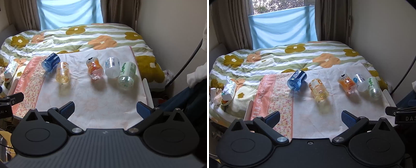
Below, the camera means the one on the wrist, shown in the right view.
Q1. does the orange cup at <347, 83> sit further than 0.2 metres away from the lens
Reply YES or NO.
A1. YES

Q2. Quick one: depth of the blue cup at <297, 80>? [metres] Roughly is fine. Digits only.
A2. 0.41

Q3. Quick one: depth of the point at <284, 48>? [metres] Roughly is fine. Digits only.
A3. 1.16

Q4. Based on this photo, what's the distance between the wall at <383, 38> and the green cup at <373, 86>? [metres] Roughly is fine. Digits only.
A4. 0.79

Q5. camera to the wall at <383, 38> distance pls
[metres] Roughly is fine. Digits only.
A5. 0.69

